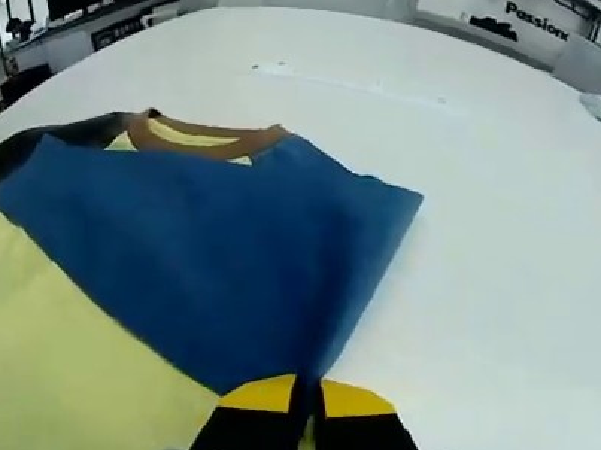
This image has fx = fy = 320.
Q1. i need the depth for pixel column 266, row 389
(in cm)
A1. ~9.3 cm

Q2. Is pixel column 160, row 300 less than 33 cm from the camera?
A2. yes

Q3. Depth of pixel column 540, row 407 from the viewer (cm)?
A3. ~10.3 cm

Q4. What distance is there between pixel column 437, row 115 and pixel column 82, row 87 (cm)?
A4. ~50.0 cm

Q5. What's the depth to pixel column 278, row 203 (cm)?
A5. ~17.9 cm

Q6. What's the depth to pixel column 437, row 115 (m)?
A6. ~0.296 m

